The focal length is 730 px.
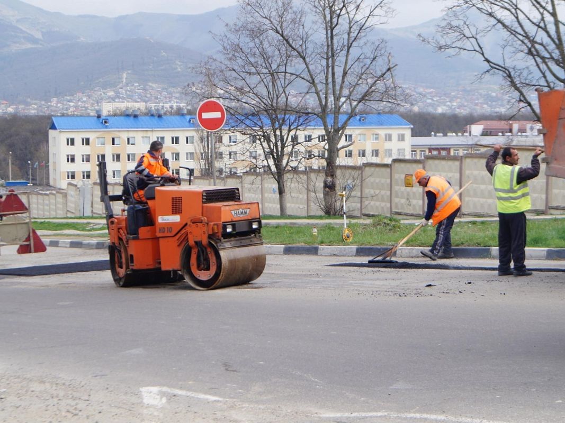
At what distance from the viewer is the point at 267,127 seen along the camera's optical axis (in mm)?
29417

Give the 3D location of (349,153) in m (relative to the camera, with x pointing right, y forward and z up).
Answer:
(4.91, 53.43, 4.23)

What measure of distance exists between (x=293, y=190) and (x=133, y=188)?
21.9 meters

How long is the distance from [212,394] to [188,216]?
445 cm

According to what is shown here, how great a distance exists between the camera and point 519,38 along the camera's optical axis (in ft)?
73.3

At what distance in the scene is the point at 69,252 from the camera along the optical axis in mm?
18012

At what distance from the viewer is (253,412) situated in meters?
4.76

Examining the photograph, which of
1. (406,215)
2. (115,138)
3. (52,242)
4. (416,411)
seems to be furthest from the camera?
(115,138)

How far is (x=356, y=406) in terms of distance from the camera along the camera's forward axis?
188 inches

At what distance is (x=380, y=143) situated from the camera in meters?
68.3

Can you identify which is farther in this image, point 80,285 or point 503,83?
point 503,83

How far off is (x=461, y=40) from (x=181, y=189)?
16.8m

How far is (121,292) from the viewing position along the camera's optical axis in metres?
10.0

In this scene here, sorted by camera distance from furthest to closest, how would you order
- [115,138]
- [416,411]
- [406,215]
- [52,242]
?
[115,138]
[406,215]
[52,242]
[416,411]

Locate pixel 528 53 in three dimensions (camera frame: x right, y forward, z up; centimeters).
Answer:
(749, 2237, 482)

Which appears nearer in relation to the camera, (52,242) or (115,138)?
(52,242)

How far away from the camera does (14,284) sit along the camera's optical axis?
11428 mm

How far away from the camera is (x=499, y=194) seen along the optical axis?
996 cm

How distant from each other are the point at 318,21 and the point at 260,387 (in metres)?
23.4

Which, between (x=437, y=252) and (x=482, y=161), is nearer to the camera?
(x=437, y=252)

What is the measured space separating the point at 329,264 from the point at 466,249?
2.41 metres

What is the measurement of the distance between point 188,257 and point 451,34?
54.8 ft

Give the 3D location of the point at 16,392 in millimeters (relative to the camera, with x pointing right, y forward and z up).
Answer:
(-1978, 5415, -1347)
